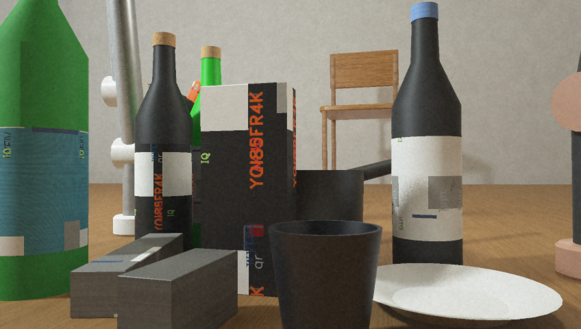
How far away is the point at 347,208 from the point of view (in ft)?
1.493

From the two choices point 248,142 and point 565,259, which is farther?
point 565,259

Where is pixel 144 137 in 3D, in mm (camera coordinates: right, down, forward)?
(-188, -35, 525)

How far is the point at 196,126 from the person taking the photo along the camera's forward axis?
588 mm

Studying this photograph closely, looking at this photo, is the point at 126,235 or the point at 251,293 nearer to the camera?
the point at 251,293

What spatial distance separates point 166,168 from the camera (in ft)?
1.717

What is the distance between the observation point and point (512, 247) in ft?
1.958

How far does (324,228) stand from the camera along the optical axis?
0.295 metres

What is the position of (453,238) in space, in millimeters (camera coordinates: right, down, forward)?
(172, 78, 431)

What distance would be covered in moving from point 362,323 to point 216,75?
46.0 centimetres

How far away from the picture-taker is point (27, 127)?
0.368m

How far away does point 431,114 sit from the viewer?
429 millimetres

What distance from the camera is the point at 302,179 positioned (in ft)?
1.399

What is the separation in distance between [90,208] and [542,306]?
1268 mm

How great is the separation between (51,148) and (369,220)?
2.285 ft

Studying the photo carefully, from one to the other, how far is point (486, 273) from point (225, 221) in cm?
25.2

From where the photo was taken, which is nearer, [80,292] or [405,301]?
[80,292]
